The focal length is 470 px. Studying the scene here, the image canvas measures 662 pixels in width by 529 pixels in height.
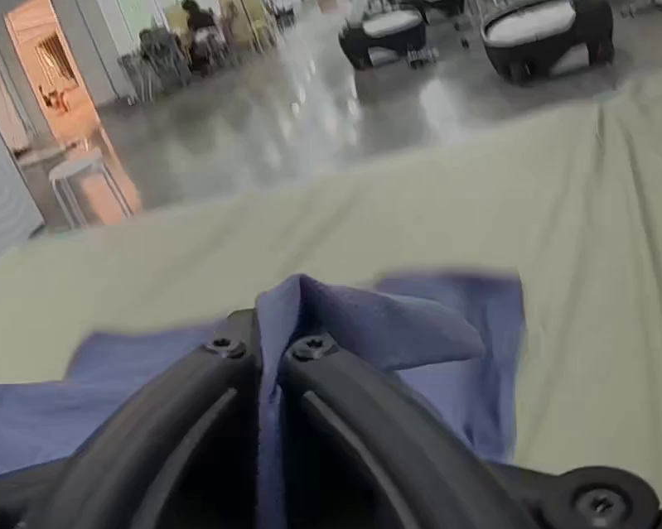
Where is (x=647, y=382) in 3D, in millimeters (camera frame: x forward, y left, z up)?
(363, -276, -123)

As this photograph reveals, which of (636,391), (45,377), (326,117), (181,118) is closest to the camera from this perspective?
(636,391)

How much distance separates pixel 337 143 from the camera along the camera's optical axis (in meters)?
2.606

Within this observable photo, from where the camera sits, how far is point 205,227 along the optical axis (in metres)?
0.941

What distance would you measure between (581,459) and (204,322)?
495 millimetres

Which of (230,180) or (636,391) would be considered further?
(230,180)

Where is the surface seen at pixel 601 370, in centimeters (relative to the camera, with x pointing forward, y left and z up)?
(39.5, -24.5, -11.2)

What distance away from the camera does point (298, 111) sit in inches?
135.46

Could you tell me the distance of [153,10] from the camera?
23.279 ft

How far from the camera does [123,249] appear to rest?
37.84 inches

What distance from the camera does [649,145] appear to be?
24.89 inches

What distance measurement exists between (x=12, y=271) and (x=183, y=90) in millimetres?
5934

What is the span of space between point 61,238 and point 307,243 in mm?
777

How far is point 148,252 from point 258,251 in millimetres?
278

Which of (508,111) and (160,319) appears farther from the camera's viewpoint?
(508,111)

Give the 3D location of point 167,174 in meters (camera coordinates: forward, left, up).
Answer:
(3.211, 1.172, 0.619)

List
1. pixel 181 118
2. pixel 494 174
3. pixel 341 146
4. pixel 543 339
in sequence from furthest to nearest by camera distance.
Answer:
1. pixel 181 118
2. pixel 341 146
3. pixel 494 174
4. pixel 543 339

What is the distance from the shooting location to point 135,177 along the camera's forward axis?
11.261 ft

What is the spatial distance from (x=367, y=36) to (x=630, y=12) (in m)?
2.055

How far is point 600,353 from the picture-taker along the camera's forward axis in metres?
0.410

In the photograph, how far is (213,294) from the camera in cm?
71.7

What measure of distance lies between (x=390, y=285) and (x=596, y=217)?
0.283m

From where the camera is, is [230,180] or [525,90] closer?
[525,90]
